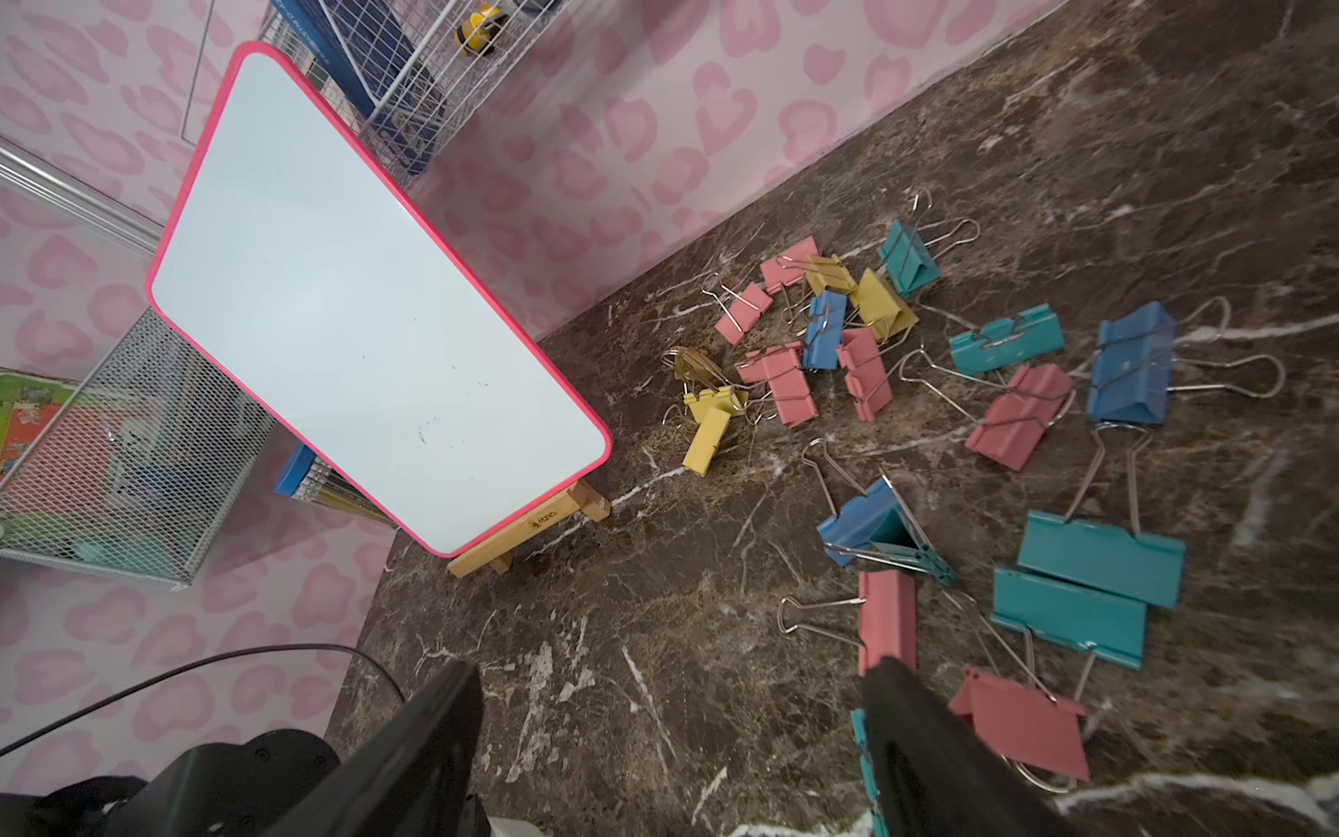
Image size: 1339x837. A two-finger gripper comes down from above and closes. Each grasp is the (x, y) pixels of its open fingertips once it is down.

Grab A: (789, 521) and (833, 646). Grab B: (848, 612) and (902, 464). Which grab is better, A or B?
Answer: B

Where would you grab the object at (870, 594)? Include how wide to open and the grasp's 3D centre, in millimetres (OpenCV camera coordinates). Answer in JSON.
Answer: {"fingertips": [[852, 632], [902, 483]], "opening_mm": 83, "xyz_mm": [120, 71, 264]}

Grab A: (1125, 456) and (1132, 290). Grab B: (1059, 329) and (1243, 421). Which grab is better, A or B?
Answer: A

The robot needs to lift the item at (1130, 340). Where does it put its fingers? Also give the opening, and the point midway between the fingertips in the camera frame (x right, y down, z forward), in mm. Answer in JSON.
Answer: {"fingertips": [[1130, 448], [1142, 296]], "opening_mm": 79, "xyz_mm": [232, -23, 229]}

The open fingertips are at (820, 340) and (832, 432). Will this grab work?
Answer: No

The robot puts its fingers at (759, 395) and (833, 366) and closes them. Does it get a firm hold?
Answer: No

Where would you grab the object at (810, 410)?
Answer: [[776, 414], [822, 391]]

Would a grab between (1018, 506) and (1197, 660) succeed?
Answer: Yes

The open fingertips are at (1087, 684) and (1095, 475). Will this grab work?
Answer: No

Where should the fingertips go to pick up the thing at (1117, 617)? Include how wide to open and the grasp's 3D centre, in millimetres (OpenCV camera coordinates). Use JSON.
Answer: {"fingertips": [[1005, 518], [1215, 630]], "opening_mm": 76, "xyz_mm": [194, 62, 210]}

